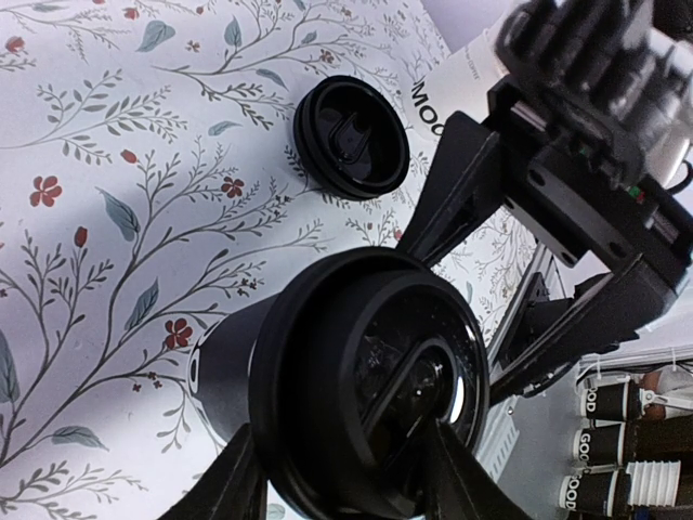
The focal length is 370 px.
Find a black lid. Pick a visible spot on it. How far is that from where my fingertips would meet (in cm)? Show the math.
Where the fingertips would meet: at (344, 441), depth ≈ 9.4 cm
Black lid: at (350, 135), depth ≈ 25.5 cm
Forward = object depth - fingertip depth = 25.5 - 9.4 = 16.1 cm
Right of the fingertips ≈ 0.5 cm
Down from the fingertips ≈ -13.7 cm
Total distance = sqrt(forward^2 + right^2 + down^2) = sqrt(16.1^2 + 0.5^2 + (-13.7)^2) = 21.1 cm
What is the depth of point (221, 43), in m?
0.216
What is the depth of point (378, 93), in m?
0.256
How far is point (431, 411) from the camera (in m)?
0.100
